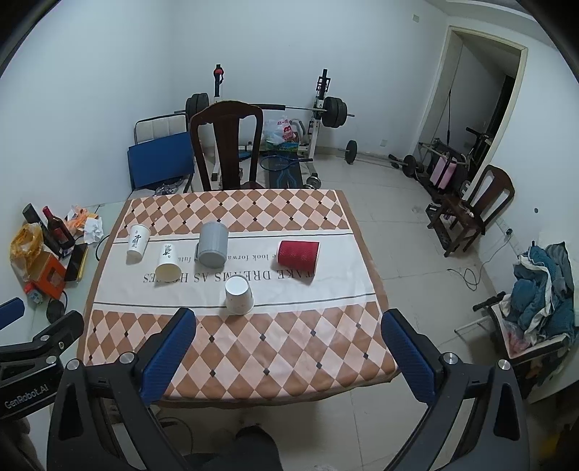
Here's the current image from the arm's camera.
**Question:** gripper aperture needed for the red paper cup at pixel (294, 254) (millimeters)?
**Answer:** 105 mm.

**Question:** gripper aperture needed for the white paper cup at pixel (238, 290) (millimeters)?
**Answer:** 60 mm.

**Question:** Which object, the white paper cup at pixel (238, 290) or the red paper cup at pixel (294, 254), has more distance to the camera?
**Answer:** The red paper cup.

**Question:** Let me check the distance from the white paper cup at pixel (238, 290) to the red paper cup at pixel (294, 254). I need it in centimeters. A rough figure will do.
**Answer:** 18 cm.

